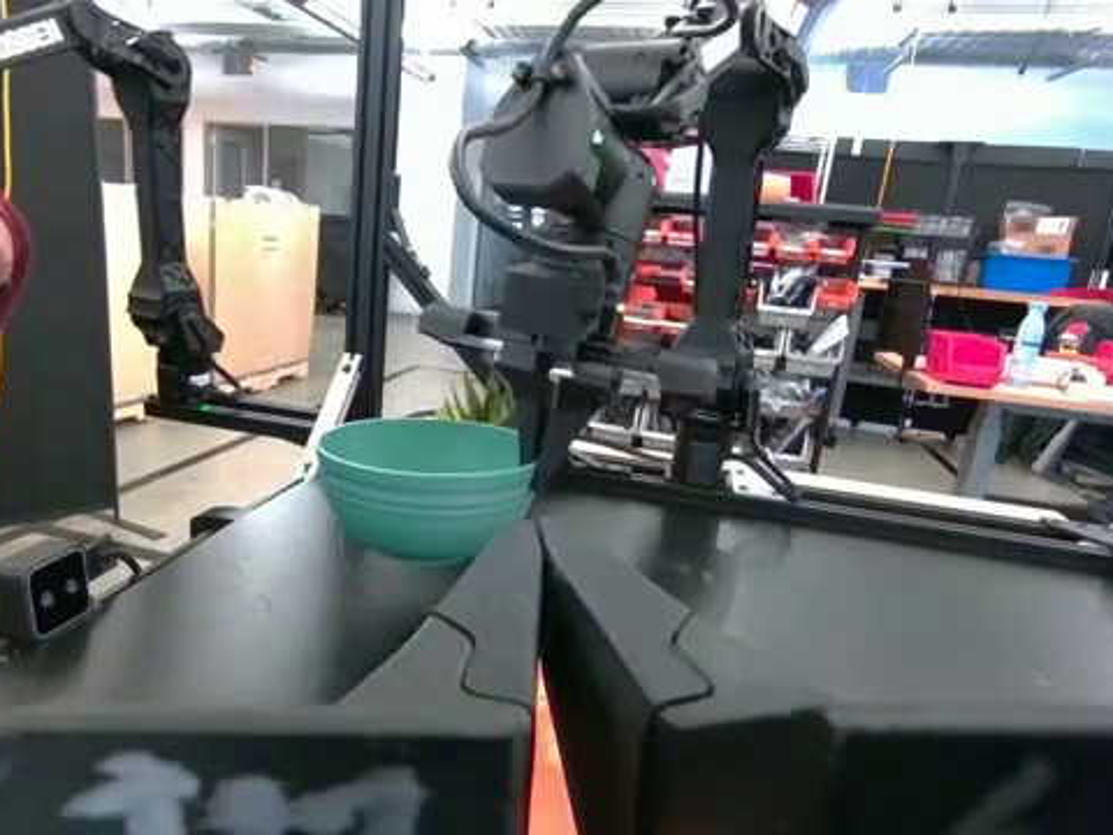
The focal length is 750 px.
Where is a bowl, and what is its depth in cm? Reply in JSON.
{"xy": [423, 478], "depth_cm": 41.4}
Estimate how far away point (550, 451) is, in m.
0.460
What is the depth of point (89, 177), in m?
2.367
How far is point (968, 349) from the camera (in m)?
2.121
